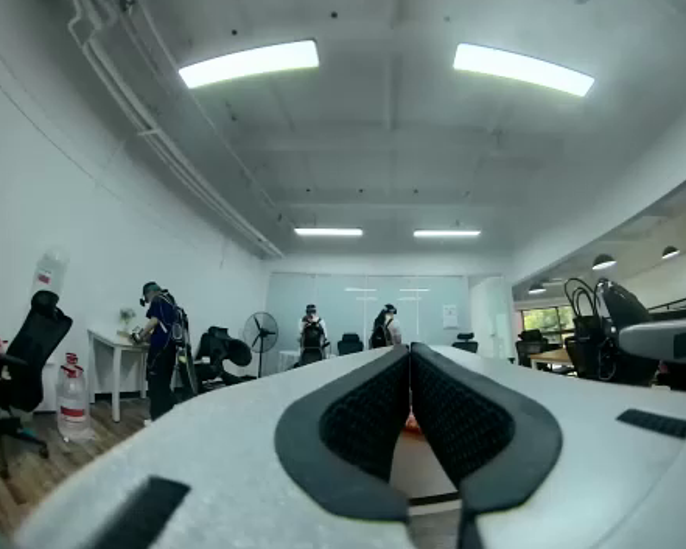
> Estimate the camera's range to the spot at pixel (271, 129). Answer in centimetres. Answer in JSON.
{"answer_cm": 322.5}
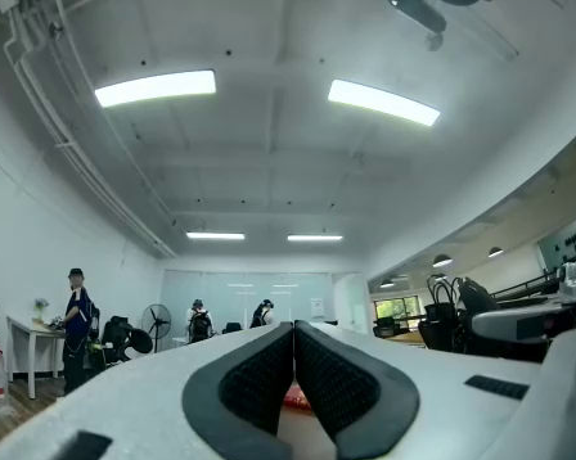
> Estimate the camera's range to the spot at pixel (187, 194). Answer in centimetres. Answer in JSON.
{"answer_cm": 421.0}
